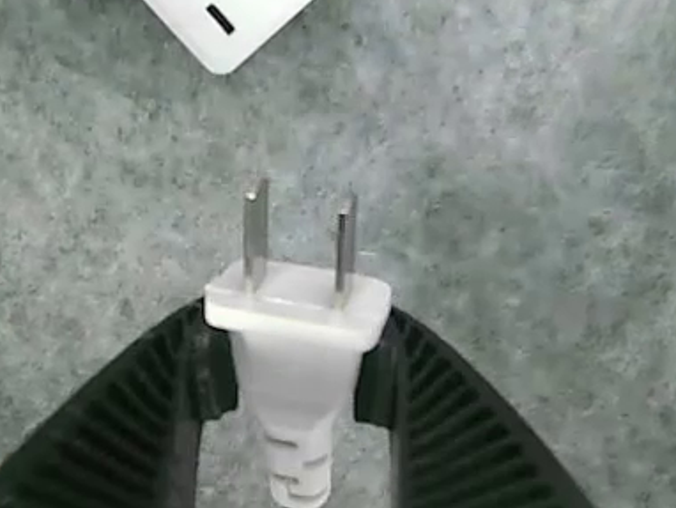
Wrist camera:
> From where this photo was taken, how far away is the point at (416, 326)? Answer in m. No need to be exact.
Roughly 0.13 meters from the viewpoint.
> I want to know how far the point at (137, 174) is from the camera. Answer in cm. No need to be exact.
Its depth is about 19 centimeters.
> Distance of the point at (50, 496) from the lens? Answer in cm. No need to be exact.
I'd estimate 9 centimeters.
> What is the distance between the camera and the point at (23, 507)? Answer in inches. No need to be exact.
3 inches.
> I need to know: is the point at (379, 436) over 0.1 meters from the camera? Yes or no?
Yes.
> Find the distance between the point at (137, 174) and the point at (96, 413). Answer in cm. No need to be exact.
About 10 centimeters, straight-line.
